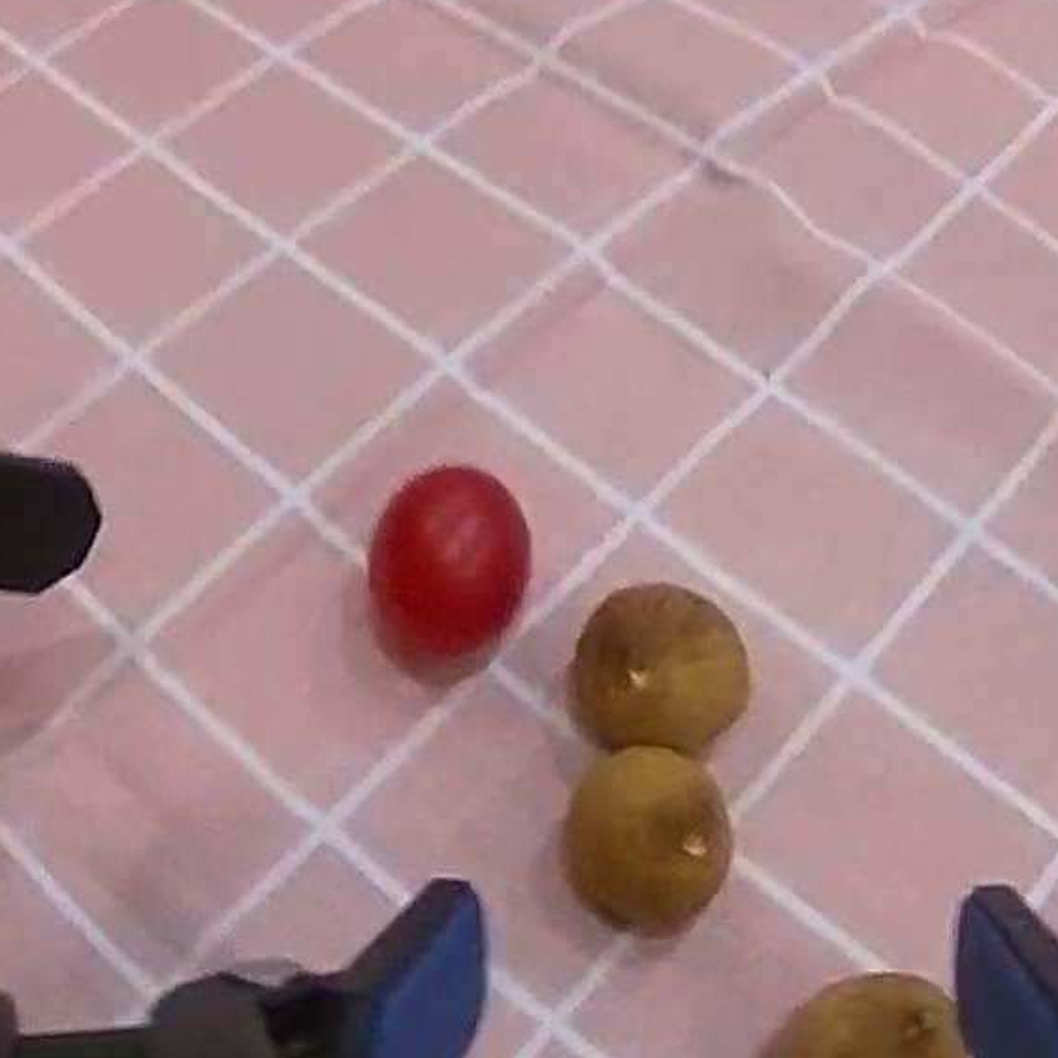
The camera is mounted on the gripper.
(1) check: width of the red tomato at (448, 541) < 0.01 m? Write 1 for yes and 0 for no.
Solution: 0
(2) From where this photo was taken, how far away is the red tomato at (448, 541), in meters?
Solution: approx. 0.215 m
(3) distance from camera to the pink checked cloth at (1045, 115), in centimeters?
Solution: approx. 31.8 cm
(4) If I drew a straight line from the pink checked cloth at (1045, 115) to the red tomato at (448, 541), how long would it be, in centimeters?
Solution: approx. 18.8 cm
